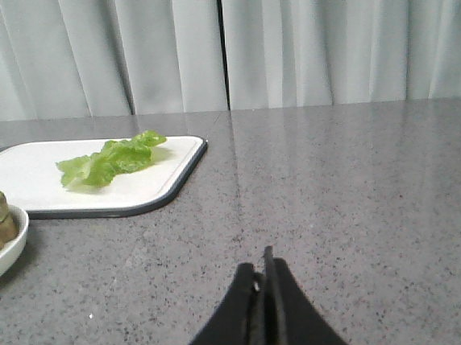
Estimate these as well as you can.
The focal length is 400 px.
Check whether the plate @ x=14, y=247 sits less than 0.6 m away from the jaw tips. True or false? True.
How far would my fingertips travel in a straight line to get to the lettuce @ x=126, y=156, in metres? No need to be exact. 0.41
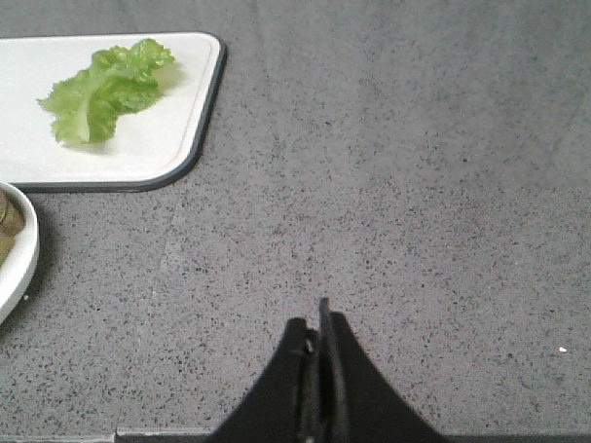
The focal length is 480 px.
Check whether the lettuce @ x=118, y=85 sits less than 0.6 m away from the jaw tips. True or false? True.
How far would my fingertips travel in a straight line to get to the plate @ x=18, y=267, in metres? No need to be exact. 0.31
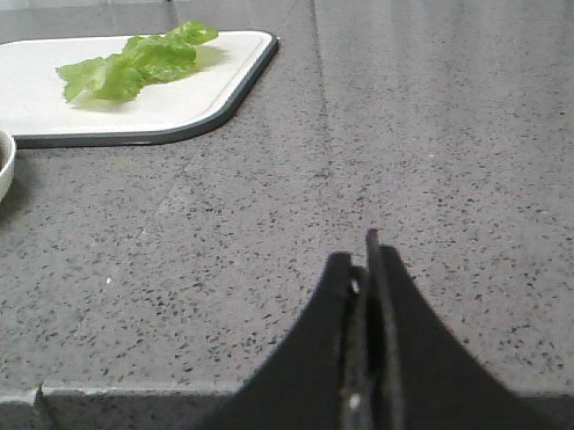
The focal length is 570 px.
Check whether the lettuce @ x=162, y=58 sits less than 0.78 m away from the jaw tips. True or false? True.
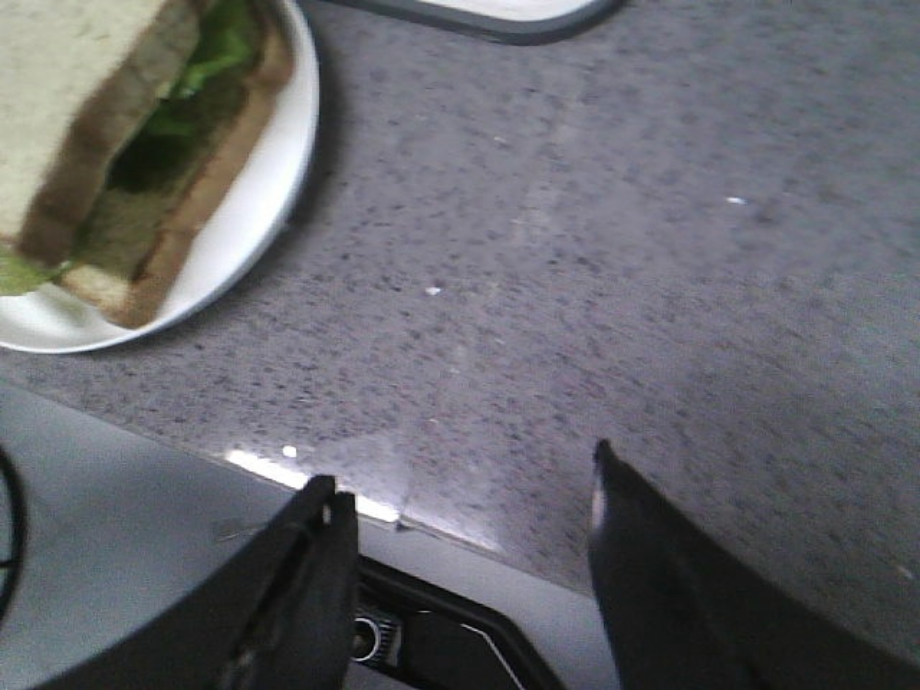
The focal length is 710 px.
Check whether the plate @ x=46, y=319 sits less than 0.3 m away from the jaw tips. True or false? True.
